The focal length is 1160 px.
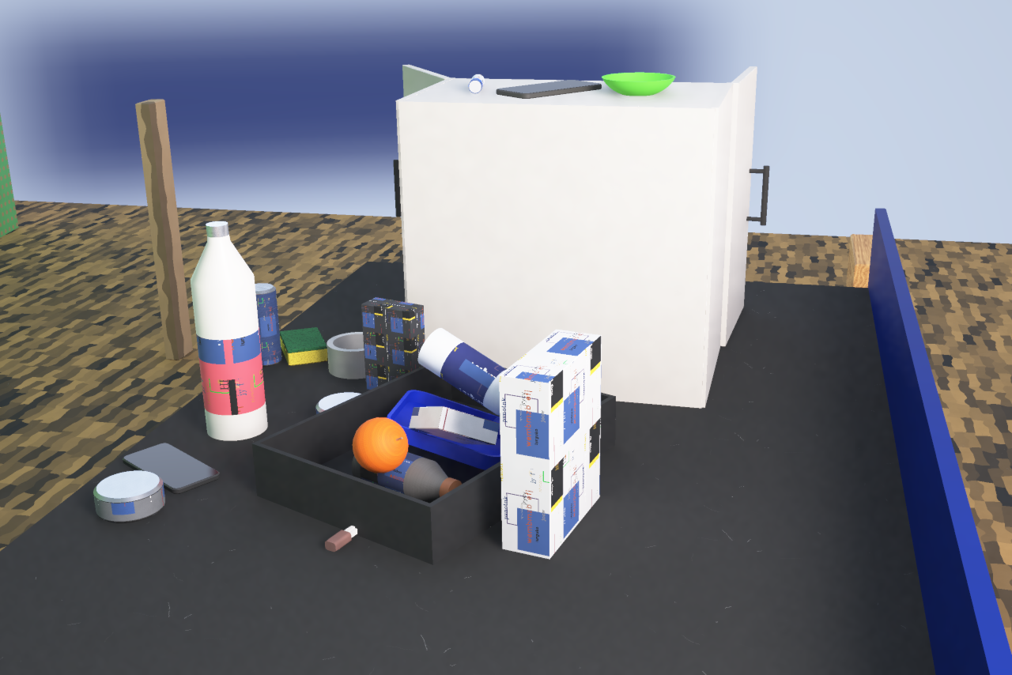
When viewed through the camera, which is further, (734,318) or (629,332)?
(734,318)

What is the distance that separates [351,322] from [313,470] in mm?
766

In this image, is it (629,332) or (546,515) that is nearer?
(546,515)

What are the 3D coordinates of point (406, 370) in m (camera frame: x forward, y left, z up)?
(1.751, 0.149, -0.049)

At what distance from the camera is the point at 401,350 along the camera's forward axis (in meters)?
1.745

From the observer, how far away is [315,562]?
1.359 meters

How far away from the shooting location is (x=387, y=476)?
1.479 metres

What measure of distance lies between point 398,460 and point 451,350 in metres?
0.229

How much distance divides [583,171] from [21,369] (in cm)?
325.5

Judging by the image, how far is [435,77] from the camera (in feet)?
6.625

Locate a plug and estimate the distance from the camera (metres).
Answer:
(341, 539), 1.385 metres

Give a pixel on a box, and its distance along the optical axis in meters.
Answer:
(454, 425), 1.469 meters

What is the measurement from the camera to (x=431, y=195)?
1.766 meters

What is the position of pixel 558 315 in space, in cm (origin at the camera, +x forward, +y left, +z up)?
(177.9, -8.0, 3.3)

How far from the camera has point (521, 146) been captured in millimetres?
1705

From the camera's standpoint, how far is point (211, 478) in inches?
61.28

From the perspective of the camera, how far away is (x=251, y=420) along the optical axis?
1.686 metres

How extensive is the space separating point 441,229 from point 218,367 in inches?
15.56

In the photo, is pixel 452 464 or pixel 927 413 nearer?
pixel 927 413
